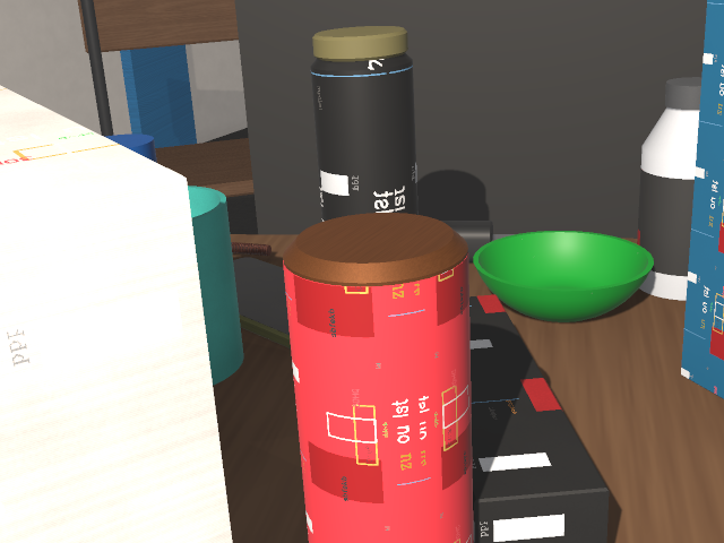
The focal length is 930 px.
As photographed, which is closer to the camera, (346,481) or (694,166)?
(346,481)

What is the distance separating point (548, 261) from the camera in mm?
578

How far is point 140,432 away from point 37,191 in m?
0.06

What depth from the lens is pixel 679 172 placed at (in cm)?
52.1

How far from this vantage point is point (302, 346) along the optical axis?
261 mm

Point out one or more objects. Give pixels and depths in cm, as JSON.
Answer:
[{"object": "bowl", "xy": [562, 269], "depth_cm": 57.5}, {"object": "box", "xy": [525, 446], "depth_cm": 32.8}, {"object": "jar", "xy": [364, 121], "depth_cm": 58.7}]

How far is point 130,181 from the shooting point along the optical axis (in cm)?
20.6

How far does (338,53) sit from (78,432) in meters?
0.41

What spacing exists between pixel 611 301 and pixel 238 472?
0.738 feet

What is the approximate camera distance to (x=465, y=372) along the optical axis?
0.27 meters

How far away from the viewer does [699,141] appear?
1.368 feet

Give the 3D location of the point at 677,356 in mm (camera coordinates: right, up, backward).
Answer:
(161, -44, -479)

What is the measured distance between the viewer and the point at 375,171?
599 millimetres

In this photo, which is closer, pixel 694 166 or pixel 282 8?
pixel 694 166

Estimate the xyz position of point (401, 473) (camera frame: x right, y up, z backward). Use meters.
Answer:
(0.011, -0.057, -0.262)

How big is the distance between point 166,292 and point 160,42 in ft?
6.67

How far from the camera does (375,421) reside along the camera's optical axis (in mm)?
256
